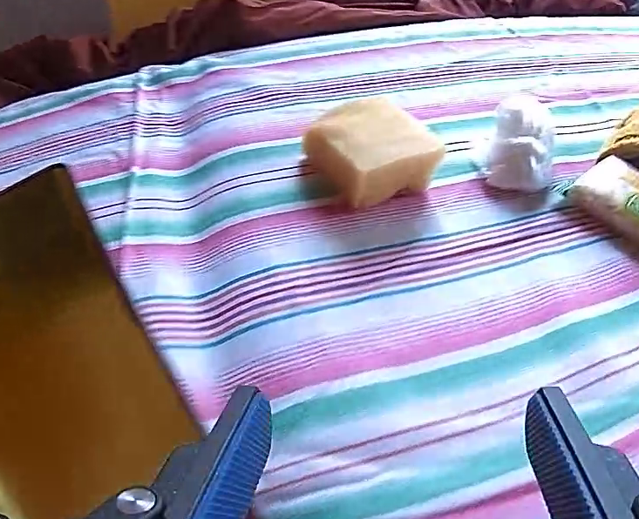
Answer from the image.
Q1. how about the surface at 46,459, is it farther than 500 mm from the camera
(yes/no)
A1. No

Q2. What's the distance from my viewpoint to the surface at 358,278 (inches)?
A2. ~10.7 in

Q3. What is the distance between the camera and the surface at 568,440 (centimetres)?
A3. ~8.7 cm

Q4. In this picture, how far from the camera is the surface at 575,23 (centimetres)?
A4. ~48.1 cm

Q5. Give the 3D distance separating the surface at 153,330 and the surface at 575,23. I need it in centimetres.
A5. ~50.4 cm

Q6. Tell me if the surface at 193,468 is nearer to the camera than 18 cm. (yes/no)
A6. Yes

